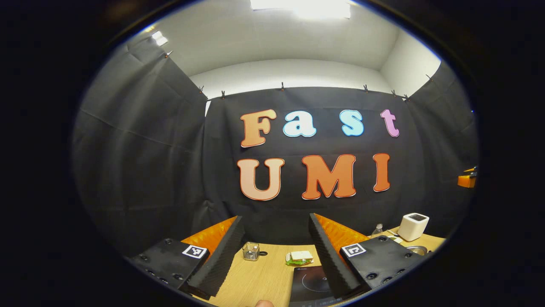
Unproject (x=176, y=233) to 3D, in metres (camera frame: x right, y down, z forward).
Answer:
(-0.559, 0.521, 0.522)

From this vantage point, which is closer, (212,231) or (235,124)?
(212,231)

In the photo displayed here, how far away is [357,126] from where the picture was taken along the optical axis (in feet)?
2.918

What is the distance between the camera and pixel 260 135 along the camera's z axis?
1.055 m

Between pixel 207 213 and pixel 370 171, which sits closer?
pixel 370 171

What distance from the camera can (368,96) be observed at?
940 millimetres

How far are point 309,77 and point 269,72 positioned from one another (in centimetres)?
74.3

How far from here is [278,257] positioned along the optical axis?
55.6cm

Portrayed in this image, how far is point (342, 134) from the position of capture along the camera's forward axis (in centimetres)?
90.7

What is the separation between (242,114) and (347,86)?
3.574ft

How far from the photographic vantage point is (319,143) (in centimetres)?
93.1

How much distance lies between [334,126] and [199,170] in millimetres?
1106

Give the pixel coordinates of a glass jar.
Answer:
(251, 251)

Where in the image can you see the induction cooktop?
[308,279]

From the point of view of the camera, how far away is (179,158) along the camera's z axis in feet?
2.418

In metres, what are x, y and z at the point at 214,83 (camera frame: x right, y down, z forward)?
(-1.157, -1.647, 2.221)

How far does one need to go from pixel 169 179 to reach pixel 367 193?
1288 millimetres

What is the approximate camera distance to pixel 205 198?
37.05 inches

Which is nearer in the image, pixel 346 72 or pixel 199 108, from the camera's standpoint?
pixel 199 108
